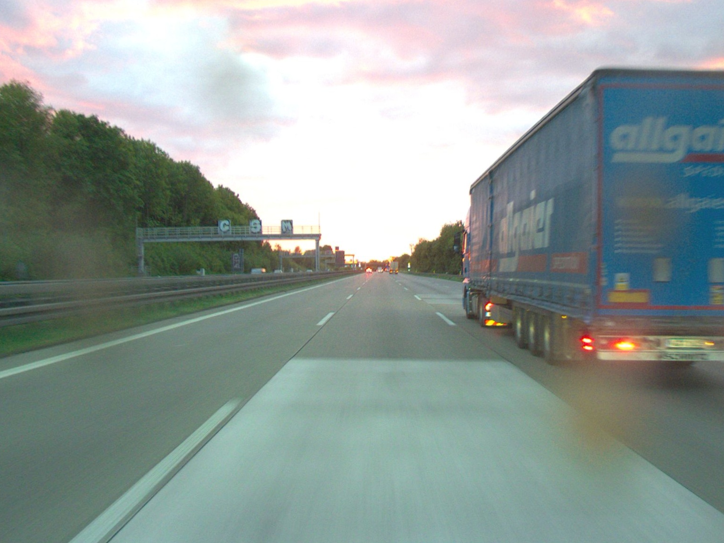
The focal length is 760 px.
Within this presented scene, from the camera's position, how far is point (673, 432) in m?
7.00

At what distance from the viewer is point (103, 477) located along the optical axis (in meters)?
5.58

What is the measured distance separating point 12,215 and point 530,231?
76.3 m

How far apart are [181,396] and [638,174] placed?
5804mm

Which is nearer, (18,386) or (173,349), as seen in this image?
(18,386)

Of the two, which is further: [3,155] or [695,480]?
[3,155]

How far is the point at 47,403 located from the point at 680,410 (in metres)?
6.93

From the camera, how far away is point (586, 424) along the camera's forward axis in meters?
7.48

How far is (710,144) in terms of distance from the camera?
859 cm

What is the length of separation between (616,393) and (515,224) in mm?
7177

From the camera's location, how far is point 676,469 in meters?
5.73

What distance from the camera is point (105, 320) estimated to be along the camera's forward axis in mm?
19225

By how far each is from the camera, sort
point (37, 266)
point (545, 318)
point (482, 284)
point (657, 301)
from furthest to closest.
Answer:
point (37, 266), point (482, 284), point (545, 318), point (657, 301)

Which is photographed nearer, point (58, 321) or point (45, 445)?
point (45, 445)

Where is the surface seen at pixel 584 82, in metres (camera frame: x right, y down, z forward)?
(3.07, -2.48, 10.33)

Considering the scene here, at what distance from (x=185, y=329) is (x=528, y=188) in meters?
9.18

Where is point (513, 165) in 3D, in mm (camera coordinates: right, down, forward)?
(3251, -2171, 16210)

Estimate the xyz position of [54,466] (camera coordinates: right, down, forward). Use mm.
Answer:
(-2302, 1396, 5841)

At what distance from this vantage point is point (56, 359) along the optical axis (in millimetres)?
12591

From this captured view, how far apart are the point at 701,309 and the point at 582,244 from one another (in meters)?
2.35

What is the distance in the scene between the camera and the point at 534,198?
13.8 meters

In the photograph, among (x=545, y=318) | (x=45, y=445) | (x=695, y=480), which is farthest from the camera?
(x=545, y=318)

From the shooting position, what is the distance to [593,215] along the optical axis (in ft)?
33.1
